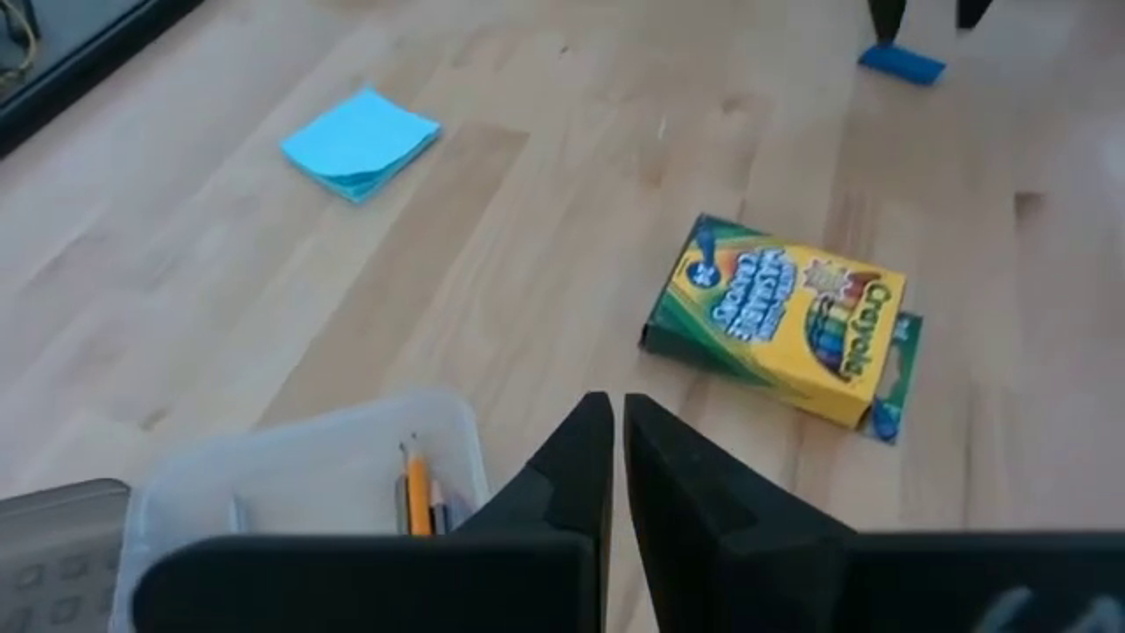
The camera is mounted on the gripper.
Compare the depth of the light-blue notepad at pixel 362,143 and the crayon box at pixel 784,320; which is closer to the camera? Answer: the crayon box
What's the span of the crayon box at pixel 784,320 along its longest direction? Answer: about 0.118 m
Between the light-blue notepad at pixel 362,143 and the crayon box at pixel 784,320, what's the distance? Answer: about 0.277 m
